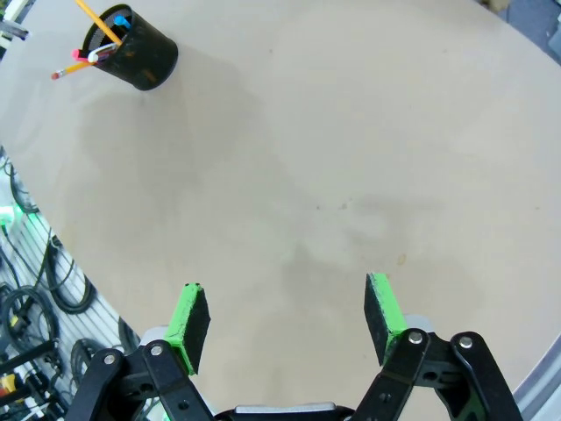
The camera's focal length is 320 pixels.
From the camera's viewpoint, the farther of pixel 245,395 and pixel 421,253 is pixel 245,395.
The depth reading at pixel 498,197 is 27.5 centimetres.
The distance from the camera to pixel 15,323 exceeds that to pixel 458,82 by 31.1 centimetres.
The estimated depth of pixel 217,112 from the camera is 34.7 centimetres.
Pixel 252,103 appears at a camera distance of 33.7 centimetres.
